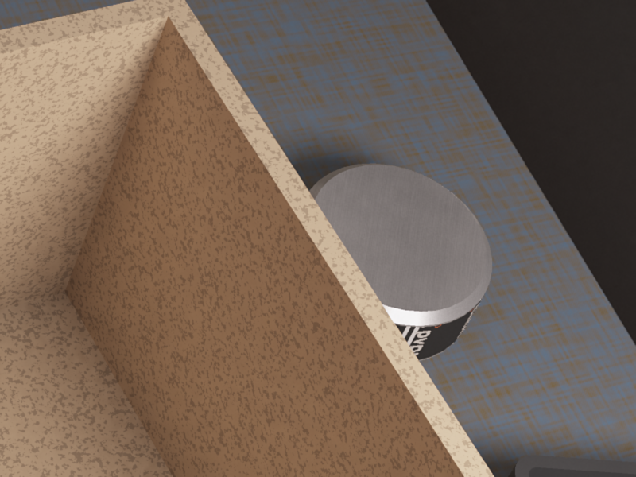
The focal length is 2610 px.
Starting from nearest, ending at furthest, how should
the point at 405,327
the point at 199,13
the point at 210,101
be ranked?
the point at 210,101 → the point at 405,327 → the point at 199,13

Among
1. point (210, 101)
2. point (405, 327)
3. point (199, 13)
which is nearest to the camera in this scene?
point (210, 101)

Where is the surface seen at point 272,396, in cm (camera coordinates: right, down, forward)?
(-1.6, 5.7, 93.8)

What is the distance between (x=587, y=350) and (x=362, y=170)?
4.98 inches

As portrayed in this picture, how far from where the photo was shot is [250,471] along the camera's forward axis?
965mm

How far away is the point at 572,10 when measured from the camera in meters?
1.246

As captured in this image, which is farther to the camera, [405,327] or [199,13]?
[199,13]

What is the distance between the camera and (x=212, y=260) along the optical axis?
3.119 feet

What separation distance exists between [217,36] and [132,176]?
0.204 m

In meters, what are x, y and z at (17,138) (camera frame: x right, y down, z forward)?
(-0.109, -0.036, 0.949)

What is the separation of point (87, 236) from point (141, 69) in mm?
100

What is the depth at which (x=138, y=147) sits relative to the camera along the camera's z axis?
0.977 meters

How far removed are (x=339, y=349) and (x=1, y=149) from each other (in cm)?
15.2

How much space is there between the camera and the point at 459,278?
108.3cm

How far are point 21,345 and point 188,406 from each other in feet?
0.273

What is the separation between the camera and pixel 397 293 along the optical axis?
1.068 m

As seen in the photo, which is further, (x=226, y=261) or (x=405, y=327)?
(x=405, y=327)

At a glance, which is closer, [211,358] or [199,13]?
[211,358]

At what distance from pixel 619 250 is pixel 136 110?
1.157 ft

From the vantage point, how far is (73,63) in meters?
0.928

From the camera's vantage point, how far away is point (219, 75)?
924 millimetres

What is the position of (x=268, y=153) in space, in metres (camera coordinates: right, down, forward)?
(-0.017, -0.030, 0.908)

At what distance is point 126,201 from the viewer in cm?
99.5
